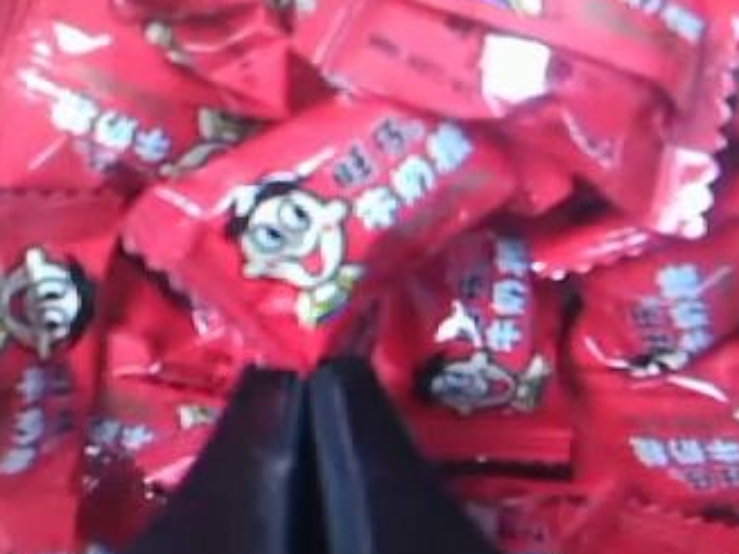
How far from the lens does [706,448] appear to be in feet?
0.470

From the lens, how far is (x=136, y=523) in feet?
0.503

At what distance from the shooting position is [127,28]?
0.121 metres

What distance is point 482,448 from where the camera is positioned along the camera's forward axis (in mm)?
145

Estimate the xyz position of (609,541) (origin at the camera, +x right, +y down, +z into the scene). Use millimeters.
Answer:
(31, 34, 153)

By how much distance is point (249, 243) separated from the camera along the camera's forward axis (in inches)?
4.47

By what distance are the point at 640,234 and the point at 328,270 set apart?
0.036 meters

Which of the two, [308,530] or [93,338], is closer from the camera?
[308,530]

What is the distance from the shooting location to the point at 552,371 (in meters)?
0.141

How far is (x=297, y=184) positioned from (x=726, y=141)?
0.045 metres

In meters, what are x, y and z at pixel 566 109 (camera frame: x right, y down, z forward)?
(0.019, -0.017, 0.110)

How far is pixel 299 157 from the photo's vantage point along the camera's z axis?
113mm

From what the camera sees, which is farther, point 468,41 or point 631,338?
point 631,338

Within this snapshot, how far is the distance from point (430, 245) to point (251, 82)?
0.086ft

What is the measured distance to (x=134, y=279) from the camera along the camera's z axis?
13.7cm

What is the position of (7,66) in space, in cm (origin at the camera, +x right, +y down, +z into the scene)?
(-4.1, -2.4, 12.4)

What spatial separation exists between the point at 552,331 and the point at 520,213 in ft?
0.053

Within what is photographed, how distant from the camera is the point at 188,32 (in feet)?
0.386

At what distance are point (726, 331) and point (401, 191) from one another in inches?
1.92

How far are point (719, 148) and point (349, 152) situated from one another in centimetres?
3.8

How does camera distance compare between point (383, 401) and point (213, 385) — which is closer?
point (383, 401)
